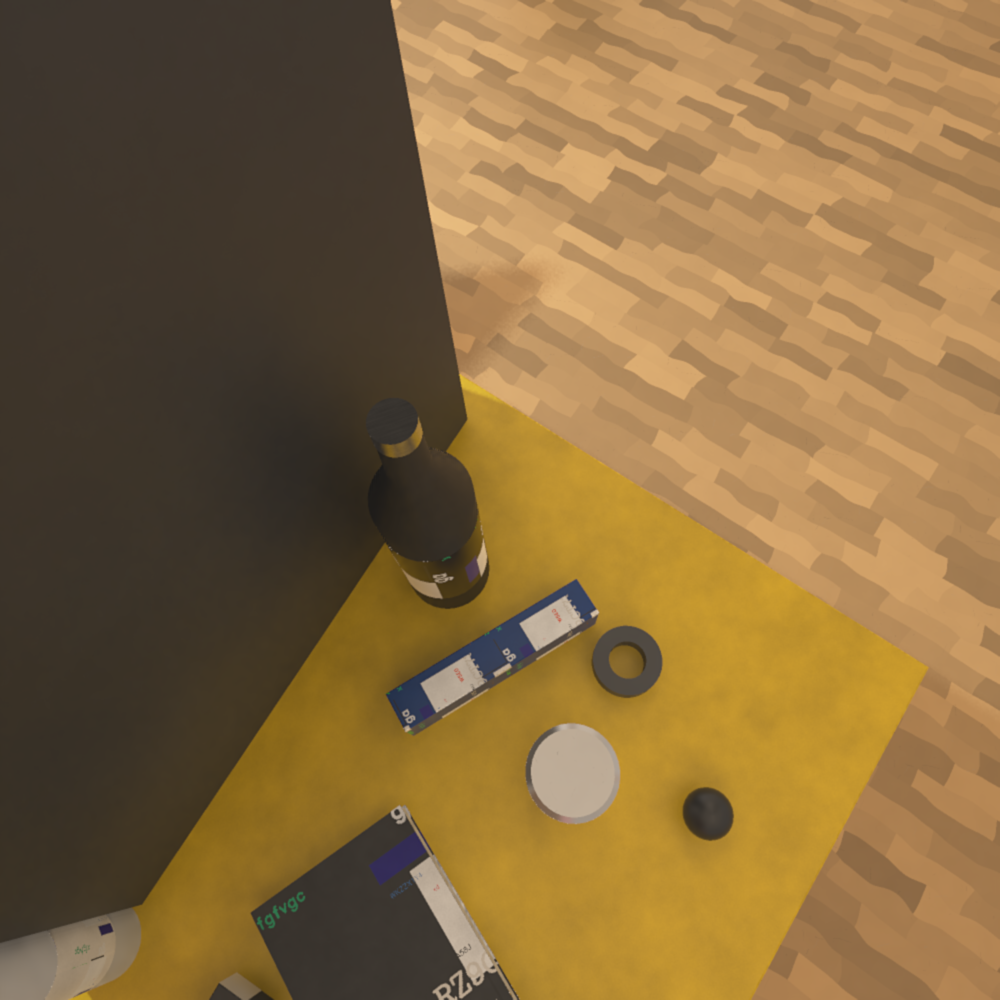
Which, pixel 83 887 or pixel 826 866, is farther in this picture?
pixel 826 866

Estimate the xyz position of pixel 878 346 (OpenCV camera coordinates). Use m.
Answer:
(0.816, -0.331, 1.640)

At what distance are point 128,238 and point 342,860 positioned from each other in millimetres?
493

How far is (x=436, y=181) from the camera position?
6.114ft

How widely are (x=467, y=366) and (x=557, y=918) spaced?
124.0 cm

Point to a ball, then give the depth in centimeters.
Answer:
[708, 813], 59.0 centimeters

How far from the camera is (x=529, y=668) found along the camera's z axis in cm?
67.6

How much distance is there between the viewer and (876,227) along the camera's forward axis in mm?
1754

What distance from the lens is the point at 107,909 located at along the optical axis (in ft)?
1.860

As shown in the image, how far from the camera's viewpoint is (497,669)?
63.0cm

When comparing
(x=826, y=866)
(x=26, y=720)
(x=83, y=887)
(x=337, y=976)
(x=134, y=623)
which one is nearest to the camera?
(x=26, y=720)

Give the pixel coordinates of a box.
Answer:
(492,658)

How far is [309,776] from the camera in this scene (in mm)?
651

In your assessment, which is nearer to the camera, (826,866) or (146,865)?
(146,865)

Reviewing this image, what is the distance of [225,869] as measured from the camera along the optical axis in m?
0.628

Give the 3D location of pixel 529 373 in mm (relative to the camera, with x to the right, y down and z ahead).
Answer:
(64, -275, 1655)

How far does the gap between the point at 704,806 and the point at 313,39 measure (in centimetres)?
56.6

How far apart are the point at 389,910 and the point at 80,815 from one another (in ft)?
0.796

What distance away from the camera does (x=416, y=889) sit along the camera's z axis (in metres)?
0.591
